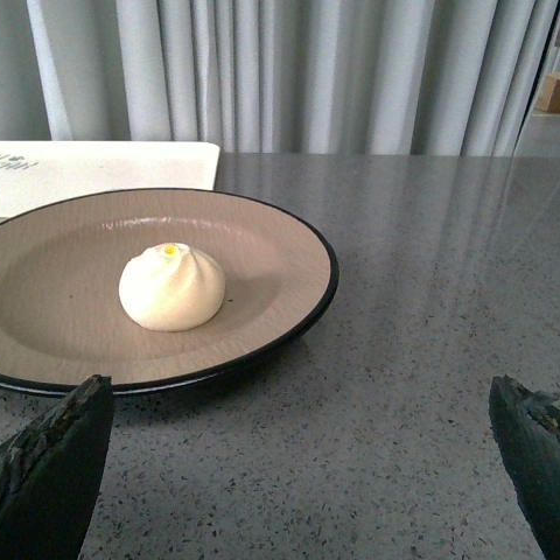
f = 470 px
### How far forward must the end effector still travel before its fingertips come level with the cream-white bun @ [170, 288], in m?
0.13 m

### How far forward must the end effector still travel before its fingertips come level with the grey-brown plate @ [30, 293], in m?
0.16 m

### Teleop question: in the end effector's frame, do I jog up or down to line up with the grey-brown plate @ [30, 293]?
down

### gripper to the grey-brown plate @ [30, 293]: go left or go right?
left

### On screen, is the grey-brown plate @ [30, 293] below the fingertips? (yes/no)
no

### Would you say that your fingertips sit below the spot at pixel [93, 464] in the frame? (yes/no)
no

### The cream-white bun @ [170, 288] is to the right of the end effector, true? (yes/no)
no

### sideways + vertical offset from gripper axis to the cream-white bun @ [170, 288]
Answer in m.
0.05 m left; 0.05 m down

